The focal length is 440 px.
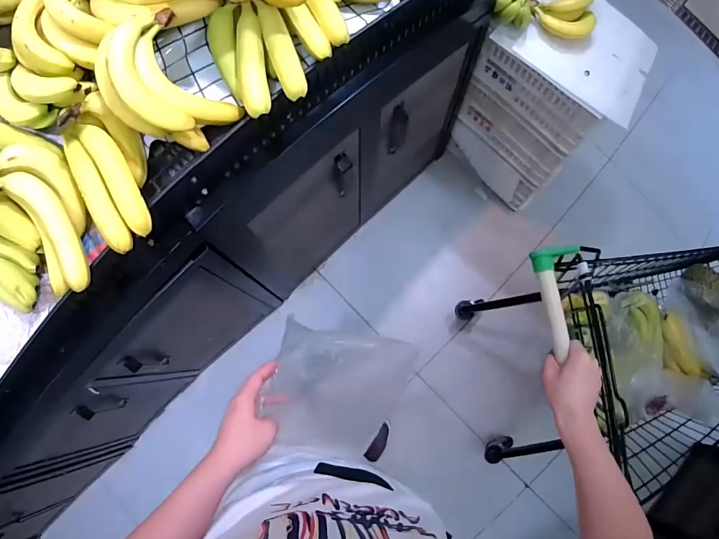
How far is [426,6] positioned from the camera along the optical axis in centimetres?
72.7

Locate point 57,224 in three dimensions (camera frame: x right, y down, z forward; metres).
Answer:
(-0.413, -0.061, 0.503)

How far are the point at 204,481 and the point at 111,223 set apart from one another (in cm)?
35.0

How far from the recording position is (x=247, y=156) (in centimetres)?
69.4

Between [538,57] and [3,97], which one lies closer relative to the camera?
[3,97]

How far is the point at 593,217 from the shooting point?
1727 mm

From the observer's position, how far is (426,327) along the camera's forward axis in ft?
4.890

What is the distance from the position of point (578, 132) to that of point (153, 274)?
1032mm

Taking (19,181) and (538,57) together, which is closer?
(19,181)

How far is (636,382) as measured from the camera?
91.7cm

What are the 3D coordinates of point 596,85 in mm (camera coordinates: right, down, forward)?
(590, -451, 914)

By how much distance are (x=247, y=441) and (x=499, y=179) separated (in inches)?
52.03

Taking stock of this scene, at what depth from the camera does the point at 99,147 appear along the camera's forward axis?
1.698 ft

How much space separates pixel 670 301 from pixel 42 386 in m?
1.460

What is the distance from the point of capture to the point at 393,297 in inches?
61.22

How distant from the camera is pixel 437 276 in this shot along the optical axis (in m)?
1.577

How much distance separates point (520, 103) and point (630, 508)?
3.472 ft

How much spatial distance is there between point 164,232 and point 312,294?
93.0cm

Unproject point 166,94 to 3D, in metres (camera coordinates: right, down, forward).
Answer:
(-0.261, -0.237, 0.526)

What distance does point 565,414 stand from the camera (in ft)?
1.641
